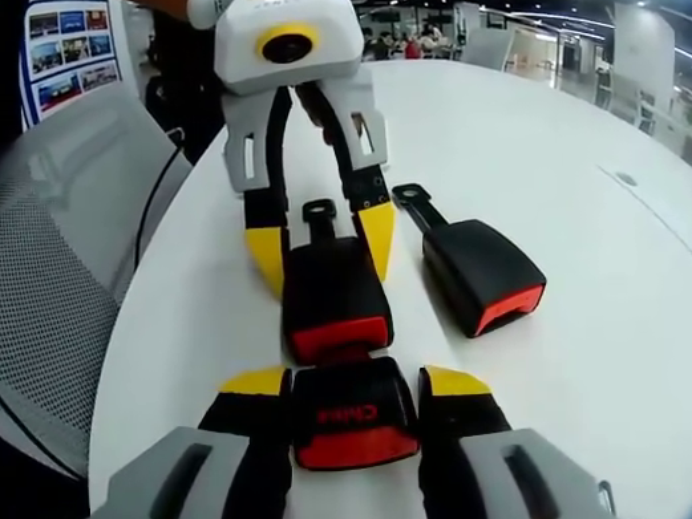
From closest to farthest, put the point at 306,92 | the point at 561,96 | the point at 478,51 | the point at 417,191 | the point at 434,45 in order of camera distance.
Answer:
the point at 306,92
the point at 417,191
the point at 561,96
the point at 478,51
the point at 434,45

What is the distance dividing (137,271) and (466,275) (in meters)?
0.279

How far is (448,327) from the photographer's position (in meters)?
0.150

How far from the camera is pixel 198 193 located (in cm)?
31.7

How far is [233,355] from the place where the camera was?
15.2 cm

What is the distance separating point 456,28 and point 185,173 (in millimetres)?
6621

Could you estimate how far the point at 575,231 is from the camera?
189 mm

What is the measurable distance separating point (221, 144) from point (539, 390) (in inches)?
22.34

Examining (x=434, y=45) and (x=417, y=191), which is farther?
(x=434, y=45)

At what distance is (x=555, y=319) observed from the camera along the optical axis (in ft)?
0.452

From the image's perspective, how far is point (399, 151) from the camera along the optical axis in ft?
1.063

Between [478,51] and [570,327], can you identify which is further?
[478,51]

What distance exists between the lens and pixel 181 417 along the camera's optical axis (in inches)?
4.79

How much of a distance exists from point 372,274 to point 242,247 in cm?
12.6

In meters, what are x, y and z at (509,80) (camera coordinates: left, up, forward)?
(-0.649, 0.697, 0.800)

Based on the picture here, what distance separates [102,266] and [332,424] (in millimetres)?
353

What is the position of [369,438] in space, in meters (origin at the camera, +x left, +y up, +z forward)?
(-0.009, -0.068, 0.090)

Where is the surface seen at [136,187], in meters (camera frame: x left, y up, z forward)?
(0.297, 0.098, 0.307)

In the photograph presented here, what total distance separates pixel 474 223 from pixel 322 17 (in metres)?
0.149

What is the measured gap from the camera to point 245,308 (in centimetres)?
17.7

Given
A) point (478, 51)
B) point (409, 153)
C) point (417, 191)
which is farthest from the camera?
point (478, 51)

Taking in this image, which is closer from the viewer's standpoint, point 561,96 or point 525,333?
point 525,333

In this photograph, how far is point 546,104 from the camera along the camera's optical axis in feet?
1.763
